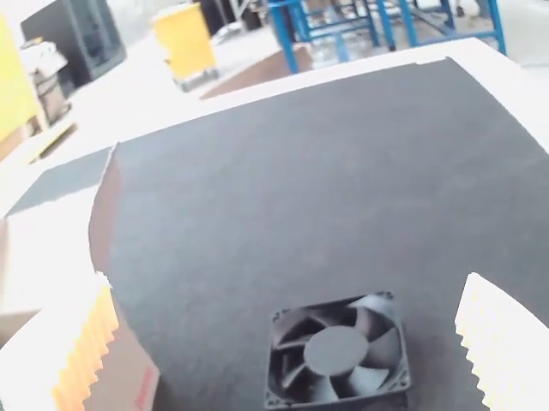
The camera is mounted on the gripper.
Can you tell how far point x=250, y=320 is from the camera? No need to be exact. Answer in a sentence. It's 39 cm away.
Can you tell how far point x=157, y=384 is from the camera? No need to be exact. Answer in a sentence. It's 36 cm away.
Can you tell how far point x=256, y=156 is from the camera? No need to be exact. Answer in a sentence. It's 70 cm away.
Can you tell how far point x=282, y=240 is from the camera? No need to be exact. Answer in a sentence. It's 49 cm away.
